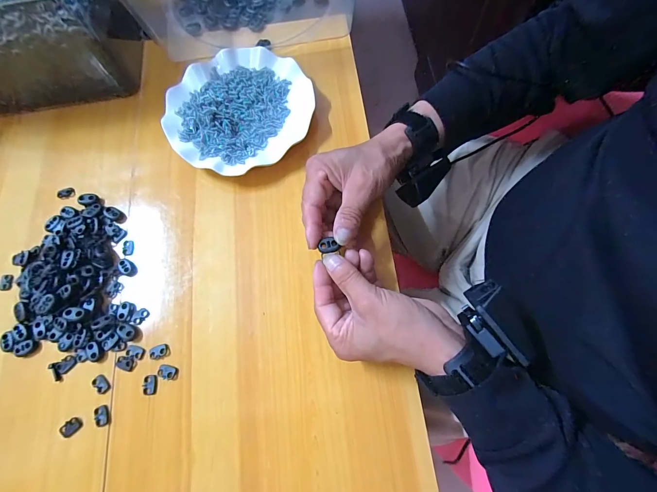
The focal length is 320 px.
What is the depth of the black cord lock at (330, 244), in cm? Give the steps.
Endpoints: (317, 246), (341, 246)
Physical size ≈ 2.3 cm
Size in pixels = 341 − 317 = 24 px
Distance = focal length × physical size ÷ size in pixels = 320 × 2.3 ÷ 24 = 30.7 cm
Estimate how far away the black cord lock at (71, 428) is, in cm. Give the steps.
Endpoints: (61, 436), (80, 418)
Physical size ≈ 2.5 cm
Size in pixels = √((80 − 61)² + (436 − 418)²) = 26 px
Distance = focal length × physical size ÷ size in pixels = 320 × 2.5 ÷ 26 = 30.8 cm
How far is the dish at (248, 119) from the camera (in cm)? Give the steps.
Endpoints: (165, 110), (314, 110)
Physical size ≈ 19.0 cm
Size in pixels = 314 − 165 = 149 px
Distance = focal length × physical size ÷ size in pixels = 320 × 19.0 ÷ 149 = 40.8 cm
